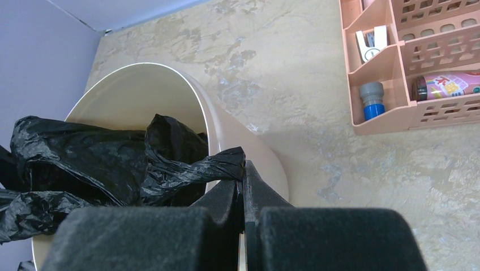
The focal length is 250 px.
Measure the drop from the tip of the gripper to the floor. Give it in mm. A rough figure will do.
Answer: The fingertips are 258 mm off the floor.
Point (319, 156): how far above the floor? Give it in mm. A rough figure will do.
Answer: Point (319, 156) is 0 mm above the floor.
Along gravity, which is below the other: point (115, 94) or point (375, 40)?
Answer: Of point (115, 94) and point (375, 40), point (375, 40) is lower.
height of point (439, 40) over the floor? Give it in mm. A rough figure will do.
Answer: Point (439, 40) is 77 mm above the floor.
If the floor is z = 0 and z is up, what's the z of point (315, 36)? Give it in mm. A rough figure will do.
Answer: Point (315, 36) is 0 mm above the floor.
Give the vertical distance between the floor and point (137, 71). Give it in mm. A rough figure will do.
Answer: Relative to the floor, the height of point (137, 71) is 239 mm.
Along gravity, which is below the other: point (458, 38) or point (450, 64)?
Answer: Of point (458, 38) and point (450, 64), point (450, 64) is lower.
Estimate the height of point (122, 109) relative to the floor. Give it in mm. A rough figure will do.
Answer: Point (122, 109) is 209 mm above the floor.
